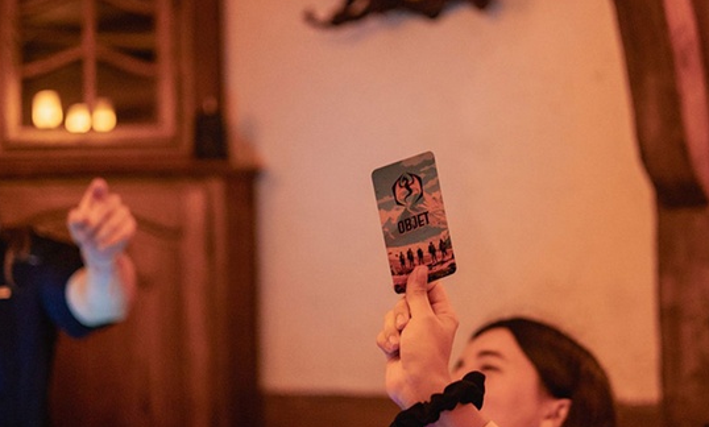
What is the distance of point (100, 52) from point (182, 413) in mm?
1350

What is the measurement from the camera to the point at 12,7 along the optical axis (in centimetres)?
440

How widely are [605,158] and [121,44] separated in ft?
6.02

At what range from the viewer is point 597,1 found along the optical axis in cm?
390

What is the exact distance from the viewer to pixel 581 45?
12.9 ft

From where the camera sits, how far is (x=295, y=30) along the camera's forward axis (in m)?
4.46

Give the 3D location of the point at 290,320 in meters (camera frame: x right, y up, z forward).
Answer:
(-0.24, -0.40, 4.47)

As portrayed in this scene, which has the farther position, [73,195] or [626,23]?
[73,195]

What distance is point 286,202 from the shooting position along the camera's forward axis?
448 centimetres

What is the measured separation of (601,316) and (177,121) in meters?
1.70

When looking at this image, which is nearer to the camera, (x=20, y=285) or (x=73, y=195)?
(x=20, y=285)

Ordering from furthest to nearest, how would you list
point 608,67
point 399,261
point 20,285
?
point 608,67 > point 20,285 > point 399,261

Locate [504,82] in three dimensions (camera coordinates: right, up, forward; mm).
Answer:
(518, 454, 4068)

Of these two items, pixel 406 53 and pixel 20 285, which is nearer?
pixel 20 285

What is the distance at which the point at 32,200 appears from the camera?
164 inches

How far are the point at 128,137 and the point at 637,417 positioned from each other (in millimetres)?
2063

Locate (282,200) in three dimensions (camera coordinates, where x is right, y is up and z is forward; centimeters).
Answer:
(-27, 5, 449)

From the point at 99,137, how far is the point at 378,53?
106 centimetres

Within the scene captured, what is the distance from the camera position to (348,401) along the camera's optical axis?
4.34 m

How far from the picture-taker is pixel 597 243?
391 centimetres

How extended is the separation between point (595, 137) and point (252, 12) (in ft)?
4.70

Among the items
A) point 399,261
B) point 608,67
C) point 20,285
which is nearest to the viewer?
point 399,261

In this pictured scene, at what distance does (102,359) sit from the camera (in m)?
4.22
